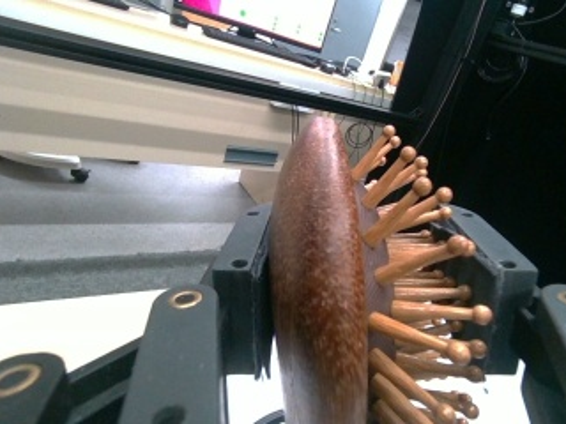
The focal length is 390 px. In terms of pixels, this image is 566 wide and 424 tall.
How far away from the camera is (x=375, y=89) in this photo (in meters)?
1.511

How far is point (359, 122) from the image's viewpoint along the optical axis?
61.64 inches

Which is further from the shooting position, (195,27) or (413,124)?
(195,27)

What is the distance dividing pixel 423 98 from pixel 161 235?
107.9cm

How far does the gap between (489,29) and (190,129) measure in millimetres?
1016

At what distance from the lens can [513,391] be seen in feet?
1.192

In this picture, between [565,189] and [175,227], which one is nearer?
[565,189]

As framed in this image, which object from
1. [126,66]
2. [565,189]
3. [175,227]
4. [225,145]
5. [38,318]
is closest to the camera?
[38,318]

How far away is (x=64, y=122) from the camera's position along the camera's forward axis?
1156 mm

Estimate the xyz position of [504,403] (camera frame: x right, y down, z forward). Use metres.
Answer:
(0.212, 0.184, 0.347)

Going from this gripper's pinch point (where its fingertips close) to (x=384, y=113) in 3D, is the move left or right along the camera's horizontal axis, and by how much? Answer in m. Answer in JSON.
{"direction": "right", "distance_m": 0.308}

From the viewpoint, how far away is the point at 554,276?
43.69 inches

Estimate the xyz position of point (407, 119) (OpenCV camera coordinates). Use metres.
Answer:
(0.418, -0.310, 1.249)

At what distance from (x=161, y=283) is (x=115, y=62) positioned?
0.703 metres

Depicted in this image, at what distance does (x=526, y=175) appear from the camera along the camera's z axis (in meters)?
1.187

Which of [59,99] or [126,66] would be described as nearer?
[126,66]

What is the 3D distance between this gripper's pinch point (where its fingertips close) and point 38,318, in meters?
0.315

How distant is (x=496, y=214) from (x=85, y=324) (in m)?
1.310

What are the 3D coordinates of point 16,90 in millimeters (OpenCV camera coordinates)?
(-695, -318, 1068)

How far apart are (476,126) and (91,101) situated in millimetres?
1244

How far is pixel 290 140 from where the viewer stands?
1482 millimetres

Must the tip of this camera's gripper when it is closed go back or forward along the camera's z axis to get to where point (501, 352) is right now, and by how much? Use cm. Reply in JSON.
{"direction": "back", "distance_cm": 3.5}

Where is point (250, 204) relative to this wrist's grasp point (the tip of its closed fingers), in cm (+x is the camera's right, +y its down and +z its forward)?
(-17.7, -4.7, 182.1)

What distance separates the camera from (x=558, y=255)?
1103 millimetres

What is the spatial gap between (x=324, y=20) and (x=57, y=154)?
1.120 meters

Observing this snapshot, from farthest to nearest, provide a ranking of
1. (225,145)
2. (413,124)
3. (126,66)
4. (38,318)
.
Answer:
1. (225,145)
2. (413,124)
3. (126,66)
4. (38,318)

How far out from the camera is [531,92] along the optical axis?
1.158 m
